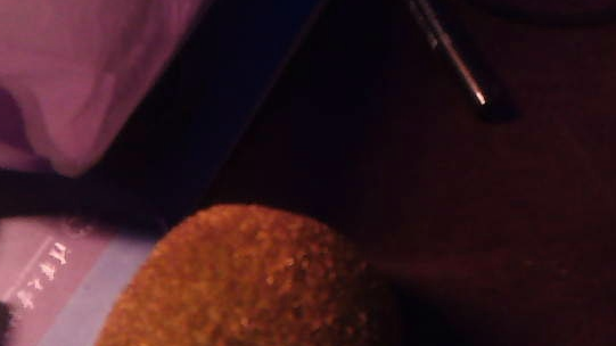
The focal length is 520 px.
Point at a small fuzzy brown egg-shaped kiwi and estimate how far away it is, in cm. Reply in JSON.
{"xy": [240, 324], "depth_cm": 7.8}
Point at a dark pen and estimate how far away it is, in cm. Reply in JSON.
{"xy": [421, 1], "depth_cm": 16.3}
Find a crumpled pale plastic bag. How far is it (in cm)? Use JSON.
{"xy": [58, 14], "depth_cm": 10.1}
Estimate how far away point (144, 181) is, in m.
0.151
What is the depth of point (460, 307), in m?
0.128
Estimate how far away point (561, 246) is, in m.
0.131
